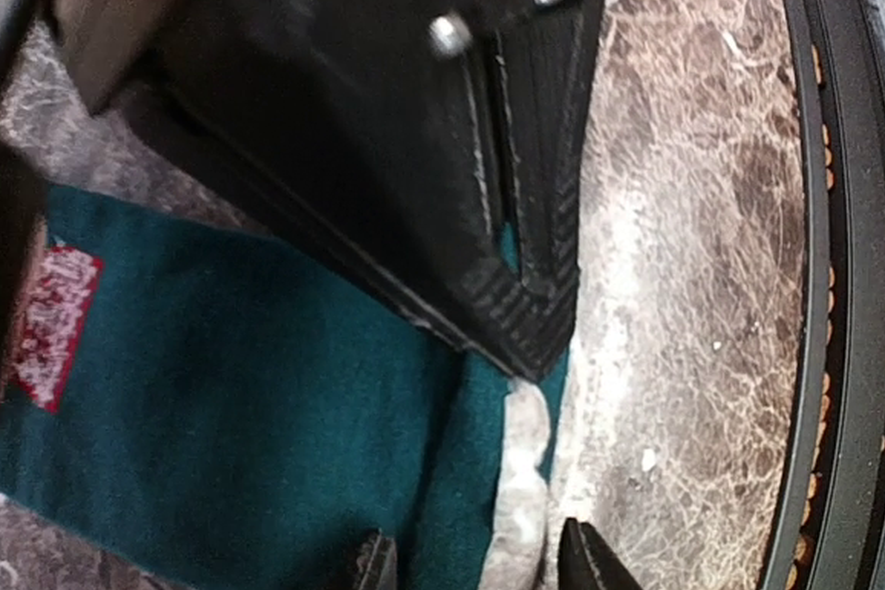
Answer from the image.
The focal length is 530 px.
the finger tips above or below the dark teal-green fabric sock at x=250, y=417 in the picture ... below
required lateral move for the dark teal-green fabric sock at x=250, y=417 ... left
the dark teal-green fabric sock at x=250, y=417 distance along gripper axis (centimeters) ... 2.2
